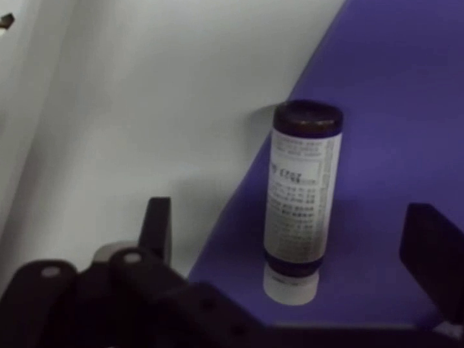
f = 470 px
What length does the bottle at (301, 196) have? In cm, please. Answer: Roughly 8.1 centimetres at its longest.
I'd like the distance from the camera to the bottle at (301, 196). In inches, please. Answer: Maybe 6.6 inches.
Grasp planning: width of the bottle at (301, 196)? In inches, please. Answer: 0.9 inches wide.
